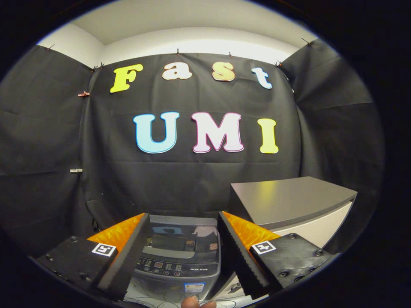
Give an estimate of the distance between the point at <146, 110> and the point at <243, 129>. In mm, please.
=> 710
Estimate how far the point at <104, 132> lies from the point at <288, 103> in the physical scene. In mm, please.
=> 1515
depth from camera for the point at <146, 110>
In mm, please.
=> 886
